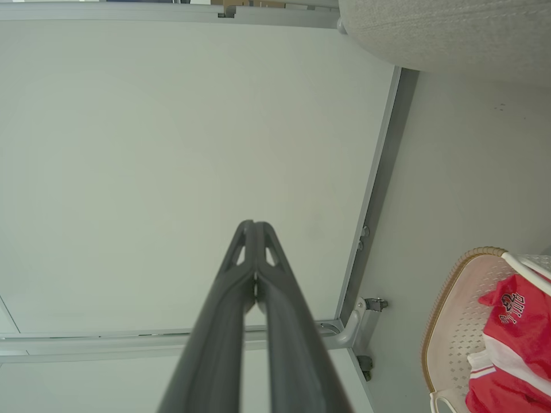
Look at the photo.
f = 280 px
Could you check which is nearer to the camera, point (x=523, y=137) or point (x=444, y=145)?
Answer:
Point (x=523, y=137).
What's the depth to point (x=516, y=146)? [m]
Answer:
Roughly 0.506 metres.
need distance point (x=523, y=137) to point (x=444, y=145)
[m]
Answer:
Roughly 0.177 metres.
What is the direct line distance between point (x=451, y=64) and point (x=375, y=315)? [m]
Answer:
Roughly 0.840 metres.
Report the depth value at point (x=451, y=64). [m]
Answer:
Roughly 0.282 metres.
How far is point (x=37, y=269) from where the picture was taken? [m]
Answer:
Roughly 0.796 metres.
